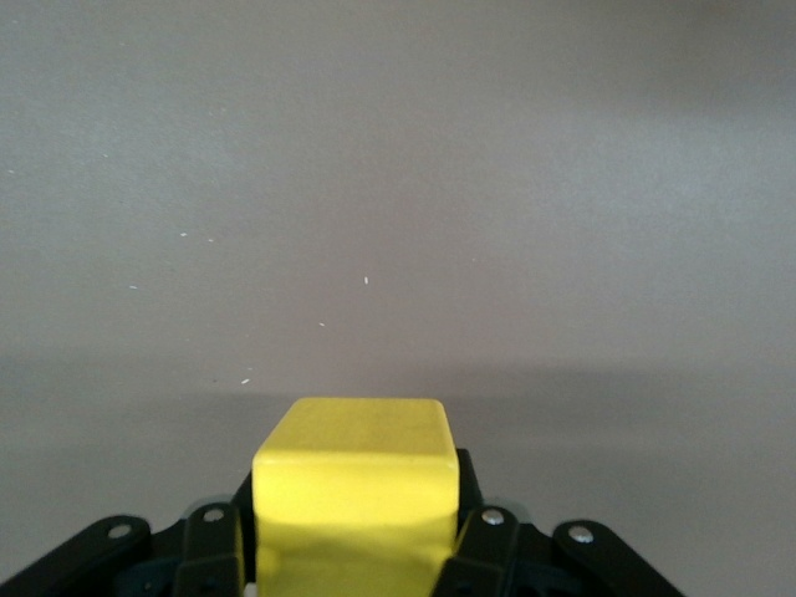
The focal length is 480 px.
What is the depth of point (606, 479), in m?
0.260
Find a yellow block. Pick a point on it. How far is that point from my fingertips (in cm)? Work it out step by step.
Where the fingertips would meet: at (369, 475), depth ≈ 16.4 cm
Yellow block: at (355, 475), depth ≈ 11.7 cm
Forward = object depth - fingertip depth = 11.7 - 16.4 = -4.7 cm
Right of the fingertips ≈ 0.0 cm
Down from the fingertips ≈ -1.7 cm
Straight-line distance = √(forward² + right² + down²) = √((-4.7)² + 0.0² + (-1.7)²) = 5.0 cm
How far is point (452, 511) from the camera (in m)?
0.118
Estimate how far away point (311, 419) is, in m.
0.143
